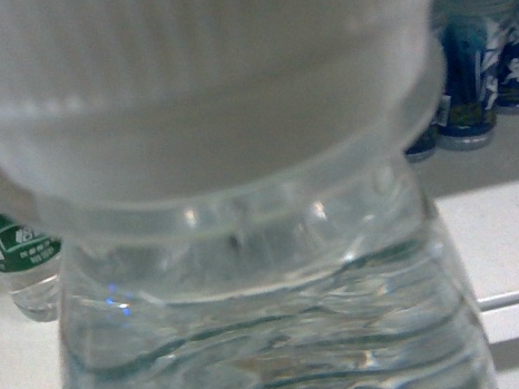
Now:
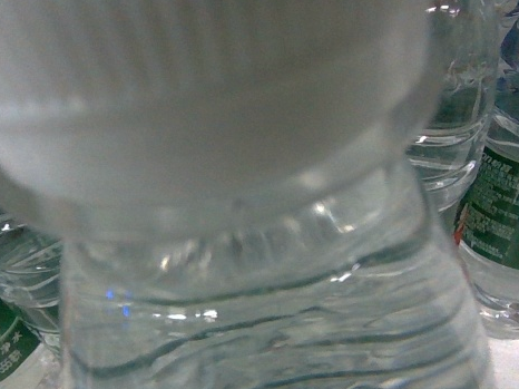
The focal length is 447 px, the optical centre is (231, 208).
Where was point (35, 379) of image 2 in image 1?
[59, 269]
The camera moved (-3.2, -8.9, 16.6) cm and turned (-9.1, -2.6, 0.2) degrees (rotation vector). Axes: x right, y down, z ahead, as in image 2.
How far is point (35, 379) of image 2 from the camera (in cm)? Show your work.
Same point in image 1: (59, 269)
Lens distortion: small
Corrected for the turn = (59, 269) rotated by (9.1, 2.6, -0.2) degrees = (83, 198)
Shift in y = 198 − 379 = -181 px
Pixels from centre = 198 − 208 = -10 px
Depth = (focal length × move down − pixels from centre × move ahead) / shift = (447 × (-8.9) − (-10) × 16.6) / (-181) = (-3978.3 − (-166)) / (-181) = -3812.3 / (-181) = 21.1 cm
